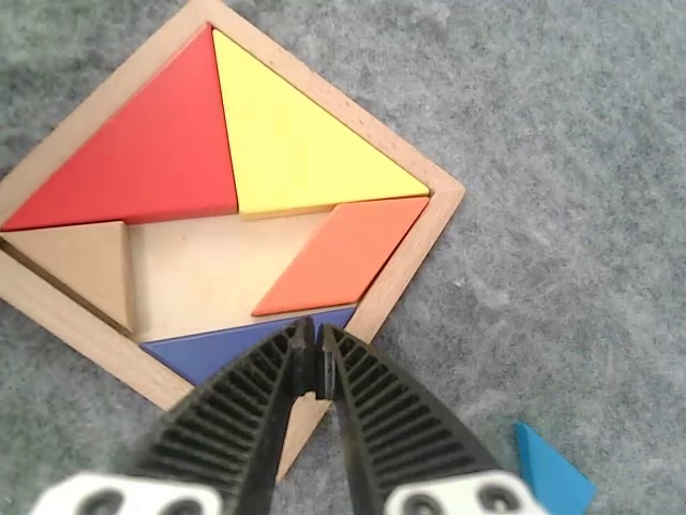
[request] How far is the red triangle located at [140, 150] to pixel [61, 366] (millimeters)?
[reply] 71 millimeters
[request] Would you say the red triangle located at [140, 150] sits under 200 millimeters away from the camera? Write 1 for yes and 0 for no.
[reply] 1
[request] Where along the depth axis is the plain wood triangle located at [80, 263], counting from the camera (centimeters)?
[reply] 14.6 centimeters
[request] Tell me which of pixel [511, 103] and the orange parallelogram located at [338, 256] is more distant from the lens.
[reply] pixel [511, 103]
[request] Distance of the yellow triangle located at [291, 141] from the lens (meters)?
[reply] 0.170 meters
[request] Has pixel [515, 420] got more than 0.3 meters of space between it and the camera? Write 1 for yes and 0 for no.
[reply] 0
